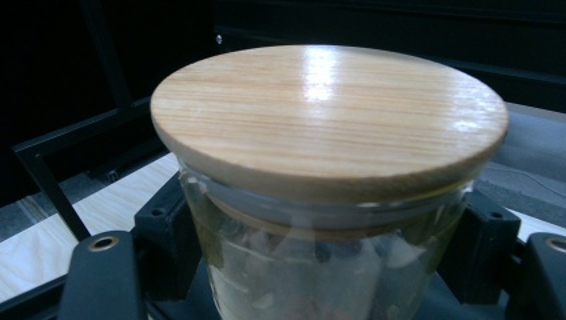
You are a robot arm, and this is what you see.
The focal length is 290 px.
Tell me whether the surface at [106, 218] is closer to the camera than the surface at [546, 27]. No.
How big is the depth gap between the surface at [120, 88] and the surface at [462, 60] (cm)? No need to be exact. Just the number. 4
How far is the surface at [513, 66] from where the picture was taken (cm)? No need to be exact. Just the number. 18
